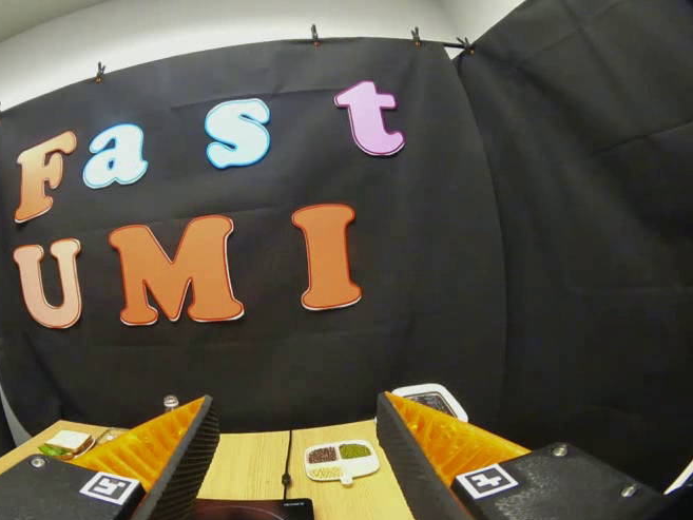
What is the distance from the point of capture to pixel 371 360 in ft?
2.94

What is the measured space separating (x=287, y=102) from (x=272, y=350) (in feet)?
2.65

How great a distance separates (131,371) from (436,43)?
165.8 cm

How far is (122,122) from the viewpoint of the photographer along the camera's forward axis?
0.80 metres

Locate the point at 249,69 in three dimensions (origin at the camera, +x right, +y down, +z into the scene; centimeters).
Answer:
(-28.5, -69.6, 89.3)

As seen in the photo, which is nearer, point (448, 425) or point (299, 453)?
point (448, 425)

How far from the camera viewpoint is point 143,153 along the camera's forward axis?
2.647 ft

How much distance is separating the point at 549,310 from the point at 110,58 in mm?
1832

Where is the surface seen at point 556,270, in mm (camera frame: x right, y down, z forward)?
(575, 36, 795)

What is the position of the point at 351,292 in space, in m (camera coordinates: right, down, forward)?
(0.015, 0.098, 0.895)

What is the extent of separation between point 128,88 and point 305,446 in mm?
1331

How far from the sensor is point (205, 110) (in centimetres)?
85.2

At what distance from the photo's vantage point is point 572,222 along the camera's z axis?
743 millimetres

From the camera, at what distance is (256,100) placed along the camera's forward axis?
2.886 ft

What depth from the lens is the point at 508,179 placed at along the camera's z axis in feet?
3.04

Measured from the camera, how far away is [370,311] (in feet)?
2.95

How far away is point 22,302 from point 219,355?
67.0cm

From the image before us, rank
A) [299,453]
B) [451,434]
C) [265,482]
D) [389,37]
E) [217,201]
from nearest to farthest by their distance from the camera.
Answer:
1. [451,434]
2. [265,482]
3. [299,453]
4. [217,201]
5. [389,37]

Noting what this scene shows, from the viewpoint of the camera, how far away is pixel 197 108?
849 millimetres

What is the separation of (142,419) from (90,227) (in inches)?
26.21

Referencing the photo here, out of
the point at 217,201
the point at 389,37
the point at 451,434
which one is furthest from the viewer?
the point at 389,37

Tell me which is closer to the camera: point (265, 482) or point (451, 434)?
point (451, 434)

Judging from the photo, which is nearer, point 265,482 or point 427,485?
point 427,485
